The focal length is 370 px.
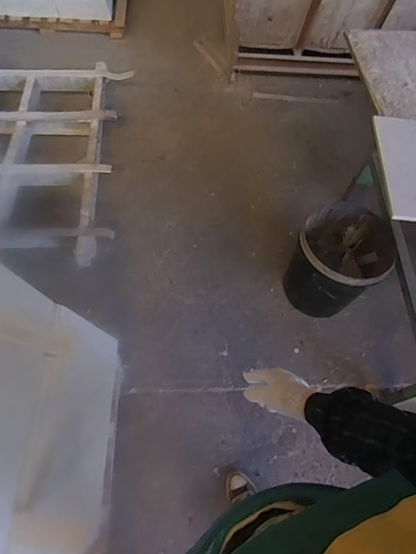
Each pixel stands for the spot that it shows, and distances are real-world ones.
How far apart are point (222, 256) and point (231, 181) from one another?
46.8cm

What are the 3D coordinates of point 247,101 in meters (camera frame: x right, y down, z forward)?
(0.228, -1.009, 2.111)

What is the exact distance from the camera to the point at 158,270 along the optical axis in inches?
61.40

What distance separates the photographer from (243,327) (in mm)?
1495

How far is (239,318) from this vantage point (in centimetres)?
150.9

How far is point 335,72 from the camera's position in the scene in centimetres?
217.6

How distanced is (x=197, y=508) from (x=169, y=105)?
1.898m

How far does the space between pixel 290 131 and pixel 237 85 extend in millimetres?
444

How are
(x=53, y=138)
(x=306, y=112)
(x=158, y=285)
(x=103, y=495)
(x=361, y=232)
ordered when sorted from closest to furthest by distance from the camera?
(x=103, y=495) → (x=361, y=232) → (x=158, y=285) → (x=53, y=138) → (x=306, y=112)

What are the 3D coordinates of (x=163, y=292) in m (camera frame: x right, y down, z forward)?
(-0.182, 0.063, 1.539)

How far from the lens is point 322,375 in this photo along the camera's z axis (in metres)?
1.395

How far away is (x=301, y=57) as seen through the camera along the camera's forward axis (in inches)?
82.23

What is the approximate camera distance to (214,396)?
1311 millimetres

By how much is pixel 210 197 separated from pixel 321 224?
1.906ft

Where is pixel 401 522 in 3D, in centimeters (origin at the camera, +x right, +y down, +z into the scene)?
(13.1, 16.7, 25.4)

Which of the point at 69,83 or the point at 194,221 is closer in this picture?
the point at 194,221

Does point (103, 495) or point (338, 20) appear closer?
point (103, 495)

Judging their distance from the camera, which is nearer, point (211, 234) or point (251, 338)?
point (251, 338)

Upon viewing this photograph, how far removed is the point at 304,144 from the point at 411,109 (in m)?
1.097

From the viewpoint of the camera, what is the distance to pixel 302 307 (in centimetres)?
150.9

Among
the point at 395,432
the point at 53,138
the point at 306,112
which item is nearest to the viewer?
the point at 395,432

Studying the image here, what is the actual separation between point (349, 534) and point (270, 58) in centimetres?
232.8

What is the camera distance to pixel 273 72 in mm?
2147
